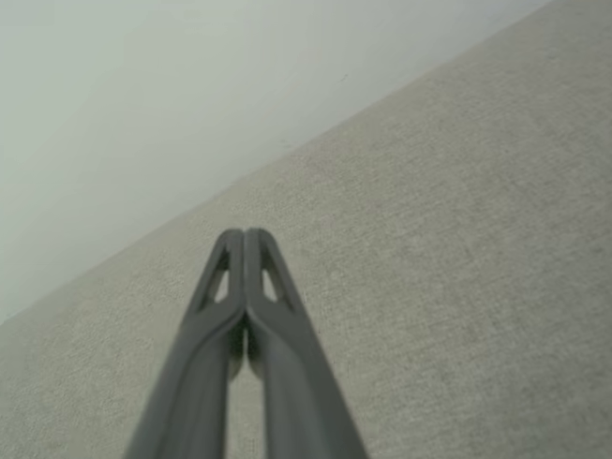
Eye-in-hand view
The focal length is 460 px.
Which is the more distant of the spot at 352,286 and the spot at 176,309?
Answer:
the spot at 176,309
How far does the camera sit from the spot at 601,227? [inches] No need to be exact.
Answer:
8 inches
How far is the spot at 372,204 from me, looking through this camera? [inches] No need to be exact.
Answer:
12 inches
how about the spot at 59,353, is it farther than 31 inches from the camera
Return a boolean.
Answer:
false
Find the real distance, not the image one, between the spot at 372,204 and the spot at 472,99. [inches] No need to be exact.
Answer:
4 inches
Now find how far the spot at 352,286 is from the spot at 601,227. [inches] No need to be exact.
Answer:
5 inches
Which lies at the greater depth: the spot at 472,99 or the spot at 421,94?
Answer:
the spot at 421,94
